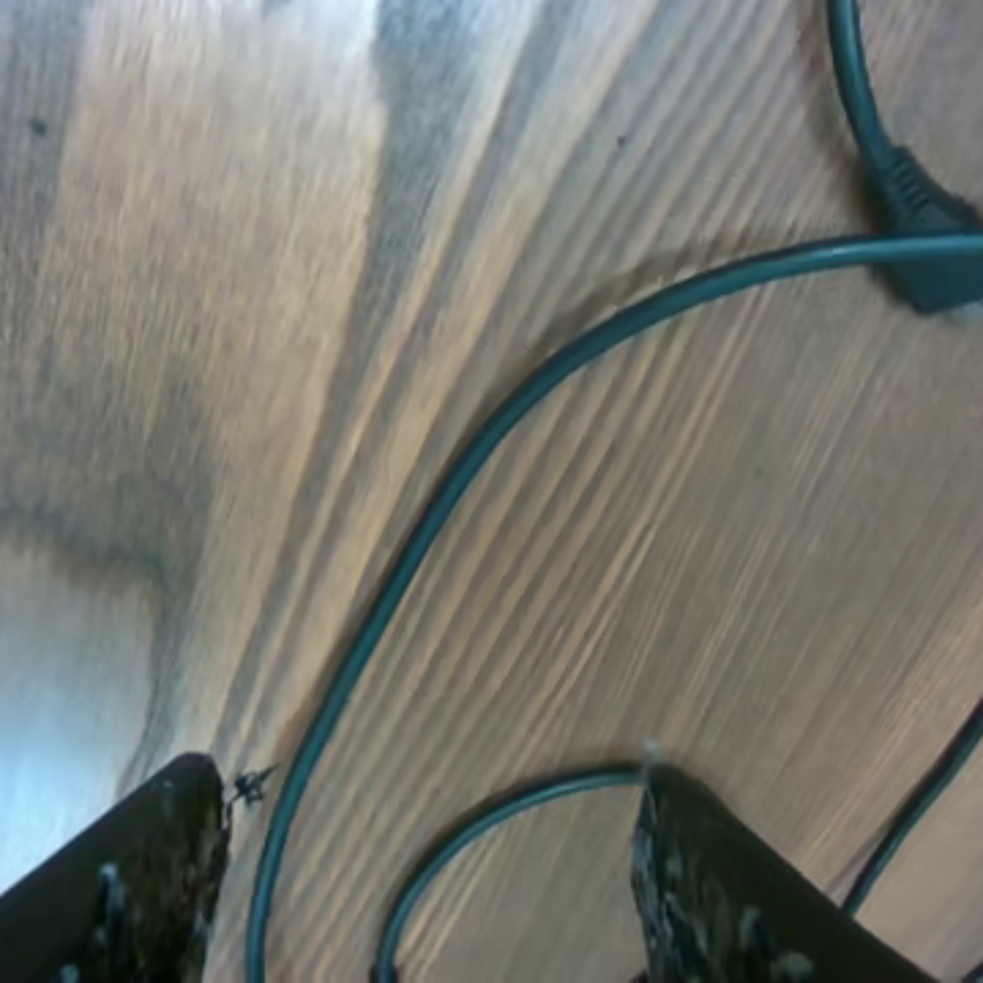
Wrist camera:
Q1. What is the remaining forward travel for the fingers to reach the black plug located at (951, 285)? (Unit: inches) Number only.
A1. 5.7

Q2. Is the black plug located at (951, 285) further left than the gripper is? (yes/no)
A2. No.

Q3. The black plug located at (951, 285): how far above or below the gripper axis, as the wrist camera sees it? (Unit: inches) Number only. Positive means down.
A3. -0.9

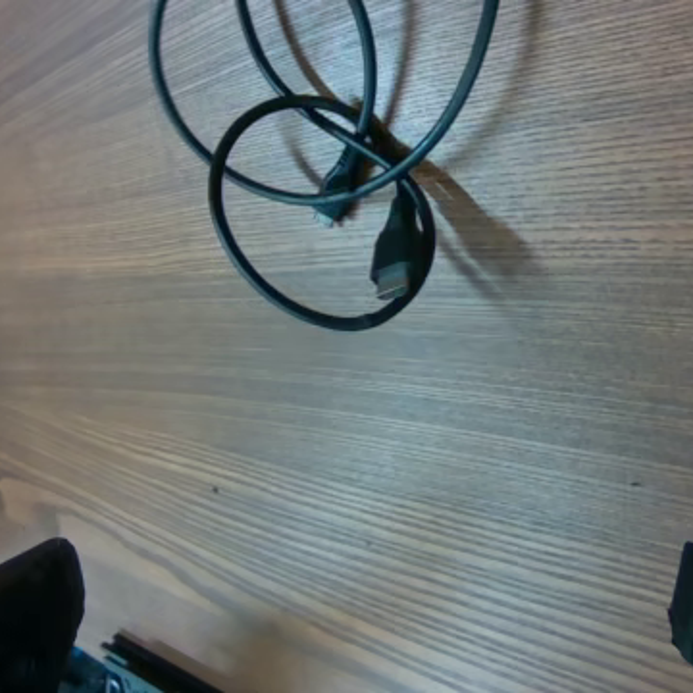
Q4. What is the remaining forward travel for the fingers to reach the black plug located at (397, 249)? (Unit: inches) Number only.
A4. 7.7

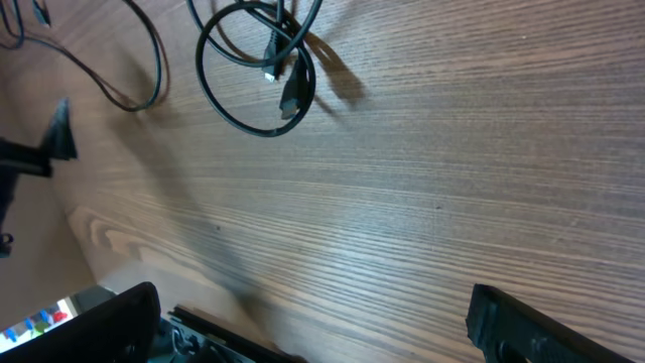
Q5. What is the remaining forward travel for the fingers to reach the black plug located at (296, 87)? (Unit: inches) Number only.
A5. 6.9

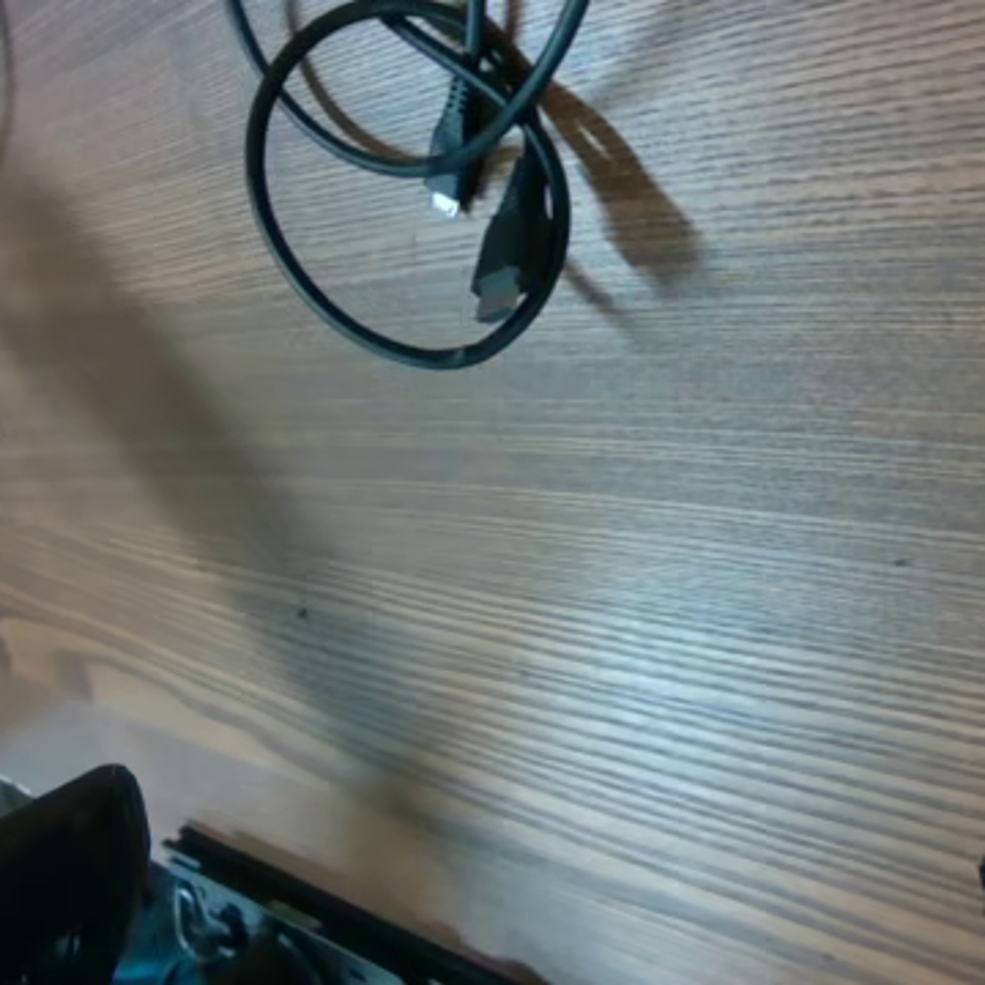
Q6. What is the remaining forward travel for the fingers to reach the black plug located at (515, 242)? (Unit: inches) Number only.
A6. 6.7

